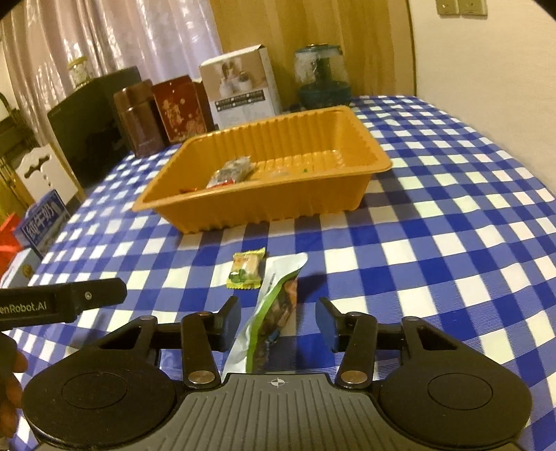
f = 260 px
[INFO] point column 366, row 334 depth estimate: 7.7 centimetres
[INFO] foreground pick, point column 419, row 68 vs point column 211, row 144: point column 211, row 144
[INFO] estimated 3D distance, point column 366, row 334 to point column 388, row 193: 25.0 centimetres
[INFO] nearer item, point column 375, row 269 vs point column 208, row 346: point column 208, row 346
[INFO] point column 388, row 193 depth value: 28.8 centimetres
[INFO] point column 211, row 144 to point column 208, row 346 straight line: 39.5 centimetres
